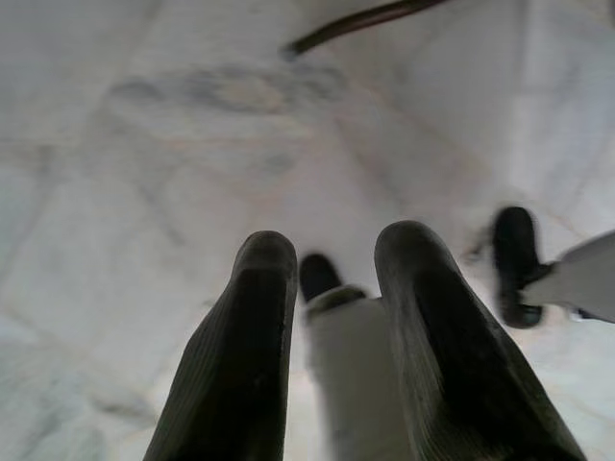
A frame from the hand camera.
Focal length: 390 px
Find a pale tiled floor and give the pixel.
[145, 173]

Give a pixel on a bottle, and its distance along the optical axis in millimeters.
not in this picture

